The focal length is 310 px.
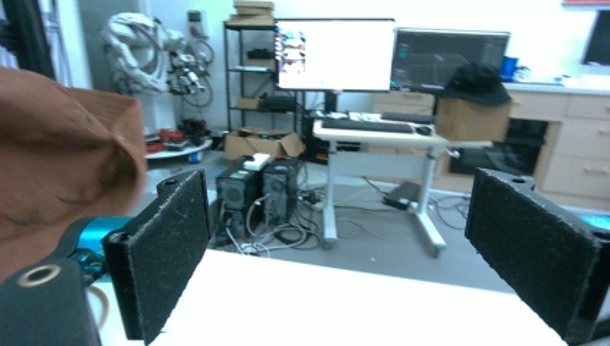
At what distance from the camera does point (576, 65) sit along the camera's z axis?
2.438 m

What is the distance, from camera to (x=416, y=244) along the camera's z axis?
185.2cm

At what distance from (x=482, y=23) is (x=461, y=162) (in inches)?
44.26

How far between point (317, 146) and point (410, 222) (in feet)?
4.020

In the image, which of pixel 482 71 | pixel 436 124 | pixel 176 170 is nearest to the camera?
pixel 482 71

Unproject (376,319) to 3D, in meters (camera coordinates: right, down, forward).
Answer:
(0.095, 0.194, 0.412)

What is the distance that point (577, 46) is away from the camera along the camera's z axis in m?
2.403

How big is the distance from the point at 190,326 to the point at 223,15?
3.435 meters

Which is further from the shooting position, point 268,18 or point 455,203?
point 268,18

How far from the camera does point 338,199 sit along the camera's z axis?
2.415 metres

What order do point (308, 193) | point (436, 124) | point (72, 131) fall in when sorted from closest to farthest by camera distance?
point (72, 131) → point (436, 124) → point (308, 193)

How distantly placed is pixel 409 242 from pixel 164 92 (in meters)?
2.509

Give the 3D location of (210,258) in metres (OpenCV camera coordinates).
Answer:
(-0.156, 0.143, 0.520)

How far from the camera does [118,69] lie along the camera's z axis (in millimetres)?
2575

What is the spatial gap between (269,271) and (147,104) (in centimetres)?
291.3

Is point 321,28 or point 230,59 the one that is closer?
point 321,28

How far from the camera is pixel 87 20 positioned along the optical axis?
2473 millimetres

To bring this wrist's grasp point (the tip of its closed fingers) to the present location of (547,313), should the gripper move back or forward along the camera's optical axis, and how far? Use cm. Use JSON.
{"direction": "back", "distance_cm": 4.1}

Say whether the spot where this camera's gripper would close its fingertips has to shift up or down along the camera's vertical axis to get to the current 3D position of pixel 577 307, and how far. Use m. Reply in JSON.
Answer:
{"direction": "down", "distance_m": 0.021}

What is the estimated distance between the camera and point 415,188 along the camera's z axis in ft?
8.231

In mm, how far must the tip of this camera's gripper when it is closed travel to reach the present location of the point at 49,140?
297

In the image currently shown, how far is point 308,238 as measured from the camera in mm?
1829

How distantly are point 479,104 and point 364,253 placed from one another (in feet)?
3.083

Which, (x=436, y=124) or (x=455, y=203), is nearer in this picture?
(x=436, y=124)

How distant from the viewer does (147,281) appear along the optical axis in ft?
0.218

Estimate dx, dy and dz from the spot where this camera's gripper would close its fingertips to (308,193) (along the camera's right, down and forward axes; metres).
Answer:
(0.022, 0.154, 2.251)

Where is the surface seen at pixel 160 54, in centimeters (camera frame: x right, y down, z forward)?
(-129.9, -106.7, 280.3)
